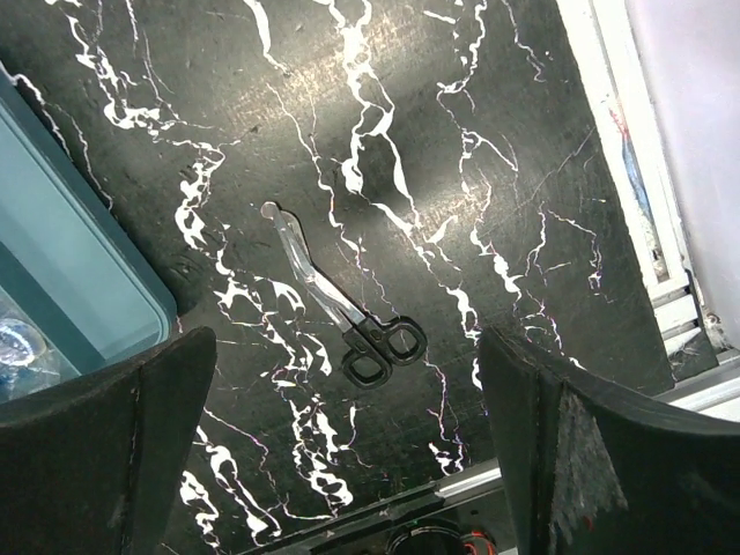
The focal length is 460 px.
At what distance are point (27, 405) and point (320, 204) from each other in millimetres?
215

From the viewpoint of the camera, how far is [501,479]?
36.4cm

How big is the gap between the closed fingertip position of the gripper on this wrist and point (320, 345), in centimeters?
17.1

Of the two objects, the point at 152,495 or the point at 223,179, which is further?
the point at 223,179

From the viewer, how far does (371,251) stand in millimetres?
291

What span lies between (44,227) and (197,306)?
10.4 centimetres

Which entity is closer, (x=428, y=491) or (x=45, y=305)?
(x=45, y=305)

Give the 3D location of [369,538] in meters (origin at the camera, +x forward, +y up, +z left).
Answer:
(0.385, -0.218, 0.001)

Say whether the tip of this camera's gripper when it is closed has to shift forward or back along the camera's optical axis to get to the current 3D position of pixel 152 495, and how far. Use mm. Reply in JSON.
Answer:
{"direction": "back", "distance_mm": 49}

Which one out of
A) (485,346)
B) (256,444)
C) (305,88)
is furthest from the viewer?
(256,444)

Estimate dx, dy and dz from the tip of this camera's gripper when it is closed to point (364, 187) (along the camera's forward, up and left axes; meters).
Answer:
(0.127, 0.074, -0.004)

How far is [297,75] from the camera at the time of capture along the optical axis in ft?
0.829

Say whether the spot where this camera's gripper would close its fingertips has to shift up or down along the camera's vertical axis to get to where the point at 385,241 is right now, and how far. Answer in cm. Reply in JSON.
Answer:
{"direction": "up", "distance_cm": 4.3}

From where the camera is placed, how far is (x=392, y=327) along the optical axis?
0.306 meters

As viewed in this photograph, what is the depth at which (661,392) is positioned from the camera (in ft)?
1.095

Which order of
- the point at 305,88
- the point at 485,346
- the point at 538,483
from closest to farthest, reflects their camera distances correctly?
the point at 538,483 < the point at 485,346 < the point at 305,88

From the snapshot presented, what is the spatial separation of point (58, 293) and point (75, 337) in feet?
0.103

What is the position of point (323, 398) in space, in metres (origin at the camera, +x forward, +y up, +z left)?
(0.332, -0.085, 0.035)

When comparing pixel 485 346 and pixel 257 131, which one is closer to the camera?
pixel 485 346

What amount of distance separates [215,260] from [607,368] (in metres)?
0.283

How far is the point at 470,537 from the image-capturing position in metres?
0.378

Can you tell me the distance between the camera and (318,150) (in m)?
0.268

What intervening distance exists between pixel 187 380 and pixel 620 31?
295 millimetres

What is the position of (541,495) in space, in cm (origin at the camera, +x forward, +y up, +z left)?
(9.7, -4.6, -3.7)

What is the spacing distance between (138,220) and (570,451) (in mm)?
279

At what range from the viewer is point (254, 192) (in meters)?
0.277

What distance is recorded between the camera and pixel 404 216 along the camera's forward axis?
0.283 metres
